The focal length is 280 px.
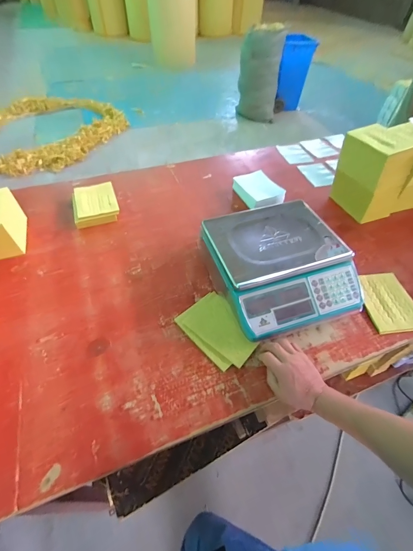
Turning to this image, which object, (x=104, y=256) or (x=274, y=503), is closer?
(x=104, y=256)

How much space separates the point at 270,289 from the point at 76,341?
0.43 m

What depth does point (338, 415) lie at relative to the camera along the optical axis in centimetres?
45.5

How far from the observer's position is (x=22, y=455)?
45.9 cm

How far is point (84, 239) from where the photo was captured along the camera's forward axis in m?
0.78

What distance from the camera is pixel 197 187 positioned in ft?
3.10

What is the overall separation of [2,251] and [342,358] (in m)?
0.85

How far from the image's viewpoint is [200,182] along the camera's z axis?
968 mm

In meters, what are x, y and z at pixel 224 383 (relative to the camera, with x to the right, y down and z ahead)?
(0.036, 0.211, 0.539)

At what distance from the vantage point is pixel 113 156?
97.27 inches

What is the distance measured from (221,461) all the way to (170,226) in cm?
100.3

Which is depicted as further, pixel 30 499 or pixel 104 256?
pixel 104 256

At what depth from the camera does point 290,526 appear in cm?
112.4

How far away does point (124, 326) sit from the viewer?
0.61 m

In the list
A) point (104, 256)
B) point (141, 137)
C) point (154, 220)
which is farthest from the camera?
point (141, 137)

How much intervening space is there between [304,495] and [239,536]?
0.81m

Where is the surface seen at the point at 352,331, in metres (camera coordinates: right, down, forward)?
(0.327, 0.124, 0.615)

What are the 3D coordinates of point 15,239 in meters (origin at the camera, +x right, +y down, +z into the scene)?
(-0.499, -0.095, 0.720)

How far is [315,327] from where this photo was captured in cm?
60.9

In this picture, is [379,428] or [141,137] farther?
[141,137]

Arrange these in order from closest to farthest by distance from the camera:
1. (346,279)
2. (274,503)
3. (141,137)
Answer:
(346,279), (274,503), (141,137)

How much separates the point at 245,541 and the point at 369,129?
1022 mm

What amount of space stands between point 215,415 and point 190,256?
1.285ft
